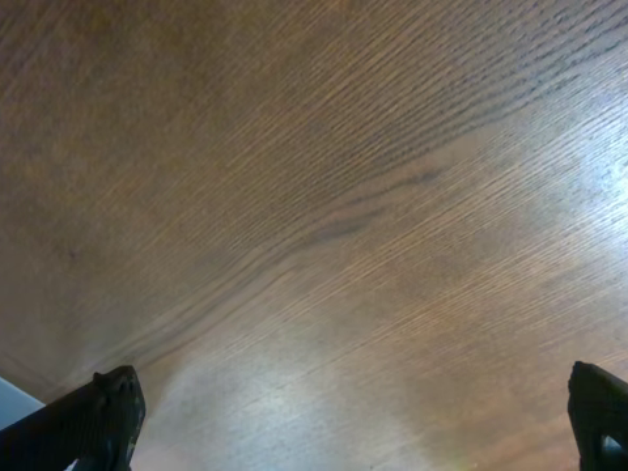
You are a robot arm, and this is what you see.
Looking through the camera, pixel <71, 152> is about 24 centimetres away.
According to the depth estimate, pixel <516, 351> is 27 centimetres from the camera.
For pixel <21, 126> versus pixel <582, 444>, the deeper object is pixel <21, 126>.
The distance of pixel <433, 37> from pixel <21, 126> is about 22 centimetres.
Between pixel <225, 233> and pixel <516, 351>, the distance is 20 centimetres.
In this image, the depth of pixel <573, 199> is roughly 22 centimetres.
